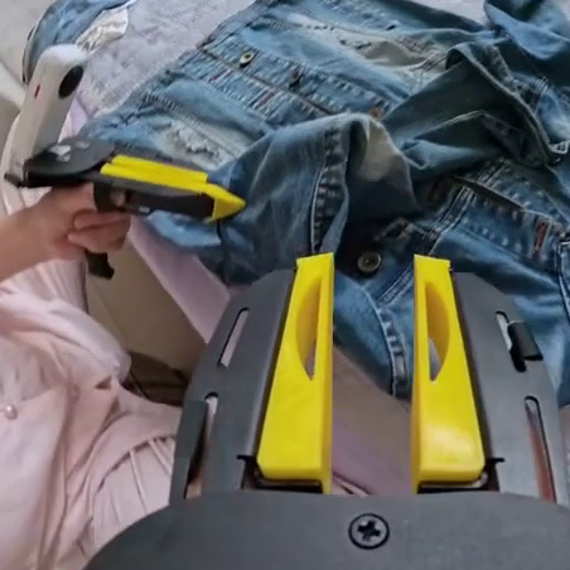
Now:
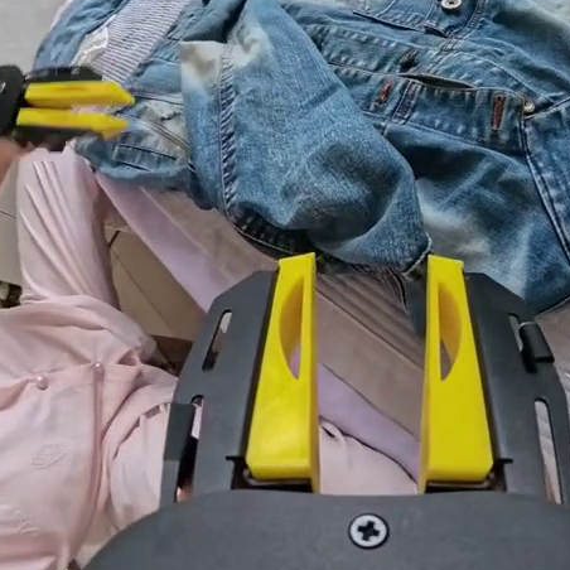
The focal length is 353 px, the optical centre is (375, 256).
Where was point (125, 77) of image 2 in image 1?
[146, 77]
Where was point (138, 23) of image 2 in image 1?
[164, 18]
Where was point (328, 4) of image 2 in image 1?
[385, 74]
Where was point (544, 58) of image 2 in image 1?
out of view
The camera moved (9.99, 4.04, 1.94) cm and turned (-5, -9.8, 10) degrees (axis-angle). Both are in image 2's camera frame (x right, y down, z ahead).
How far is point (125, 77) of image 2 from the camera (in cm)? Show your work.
Match in image 1: (146, 77)
Lens distortion: too large to triangulate
Estimated depth: about 50.2 cm
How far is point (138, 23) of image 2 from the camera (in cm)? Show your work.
Match in image 1: (164, 18)
Lens distortion: too large to triangulate
Estimated depth: about 58.3 cm
